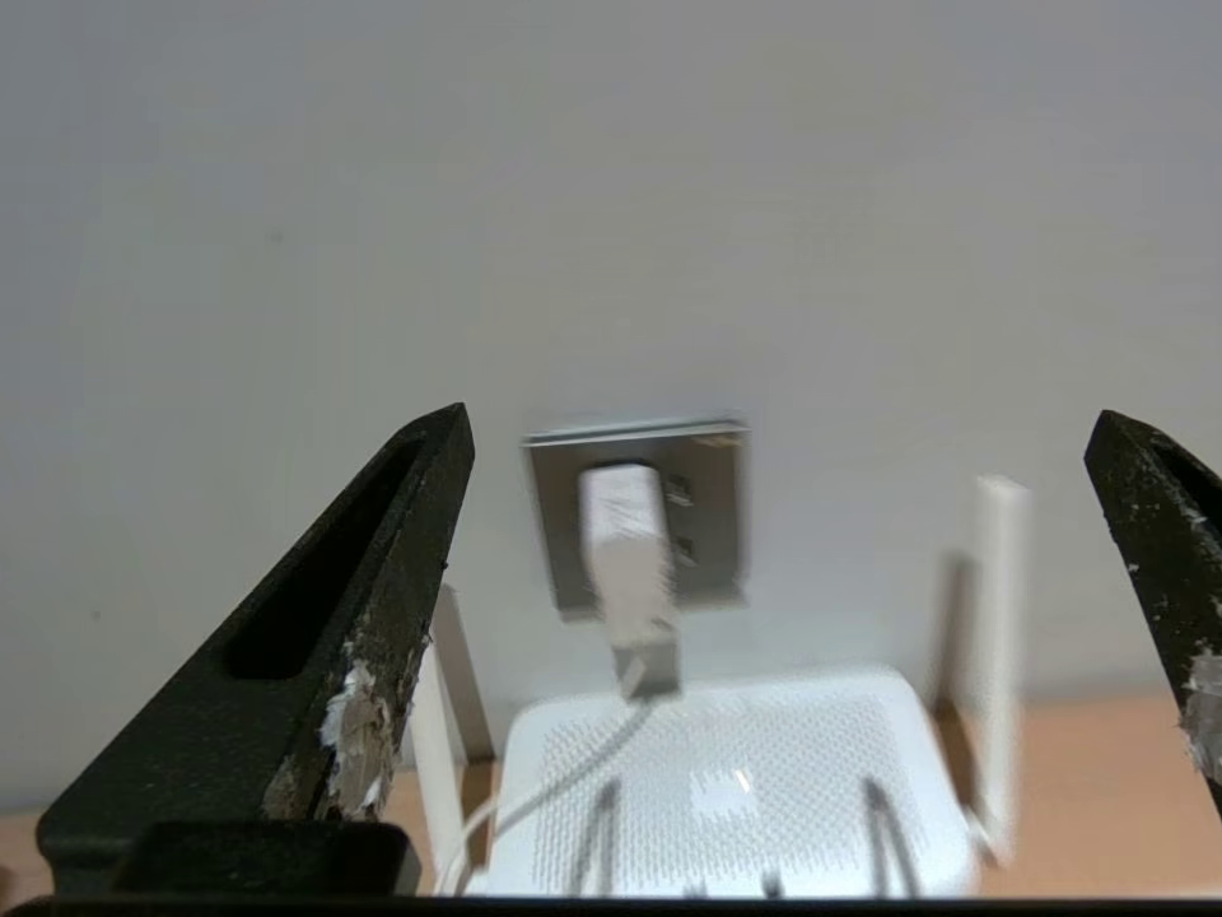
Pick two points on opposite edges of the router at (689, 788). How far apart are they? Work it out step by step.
Physical span ≈ 22.1 cm
Edges: (505, 795), (950, 779)
Span in pixels = √((950 - 505)² + (795 - 779)²) = 445 px
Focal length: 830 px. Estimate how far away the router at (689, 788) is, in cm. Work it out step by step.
Depth = focal length · physical span / span in pixels = 830 · 22.1 / 445 = 41.2 cm
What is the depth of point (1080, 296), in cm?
36.6
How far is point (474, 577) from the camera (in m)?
0.389
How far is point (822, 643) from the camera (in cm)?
44.4
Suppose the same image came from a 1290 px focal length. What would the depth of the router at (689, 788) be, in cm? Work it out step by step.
Depth = focal length · physical span / span in pixels = 1290 · 22.1 / 445 = 64.1 cm
